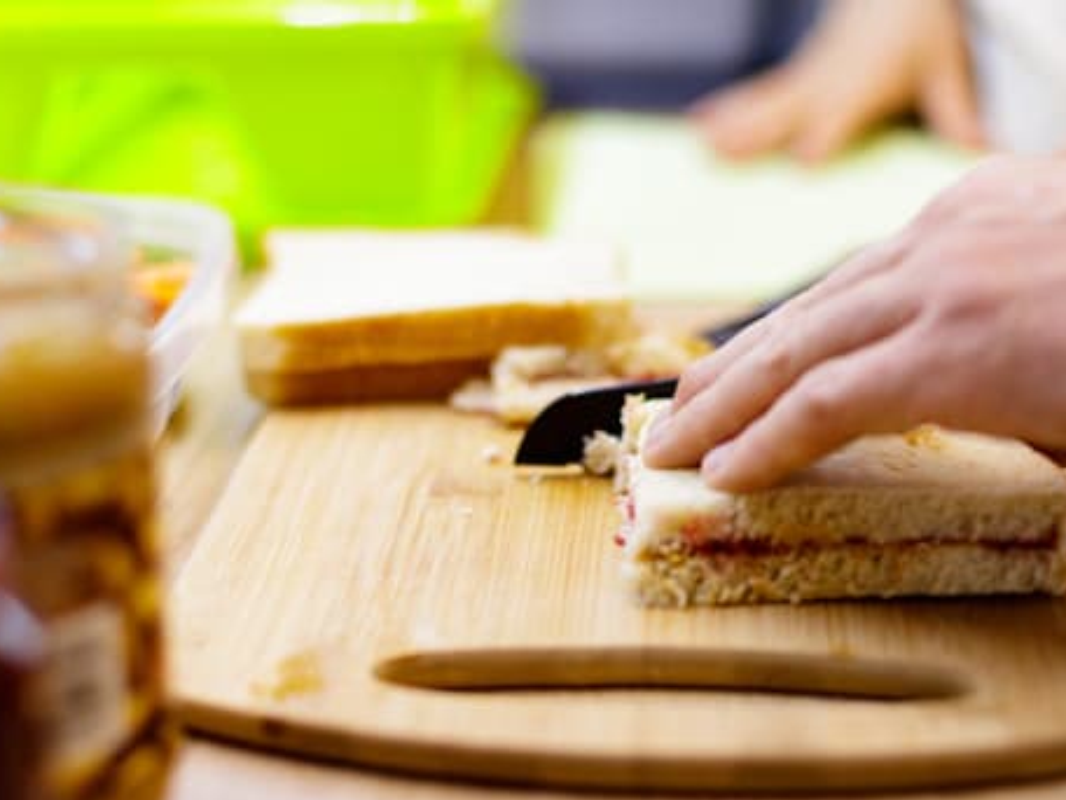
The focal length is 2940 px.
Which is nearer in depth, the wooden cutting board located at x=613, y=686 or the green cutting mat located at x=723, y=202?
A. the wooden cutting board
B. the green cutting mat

A

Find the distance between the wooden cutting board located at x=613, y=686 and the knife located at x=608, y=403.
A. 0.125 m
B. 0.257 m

A

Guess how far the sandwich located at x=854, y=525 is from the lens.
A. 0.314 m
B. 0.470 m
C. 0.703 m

C

